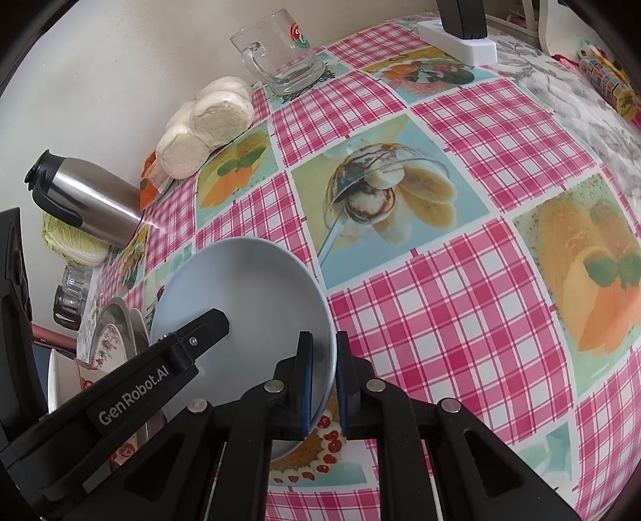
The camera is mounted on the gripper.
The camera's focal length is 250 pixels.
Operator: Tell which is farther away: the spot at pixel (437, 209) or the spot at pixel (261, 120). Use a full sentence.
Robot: In this photo, of the spot at pixel (437, 209) and the spot at pixel (261, 120), the more distant one is the spot at pixel (261, 120).
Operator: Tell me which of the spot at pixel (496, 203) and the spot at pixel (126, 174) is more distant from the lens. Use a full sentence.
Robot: Out of the spot at pixel (496, 203) and the spot at pixel (126, 174), the one further from the camera is the spot at pixel (126, 174).
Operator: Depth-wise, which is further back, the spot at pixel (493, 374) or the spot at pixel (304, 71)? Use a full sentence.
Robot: Of the spot at pixel (493, 374) and the spot at pixel (304, 71), the more distant from the viewpoint is the spot at pixel (304, 71).
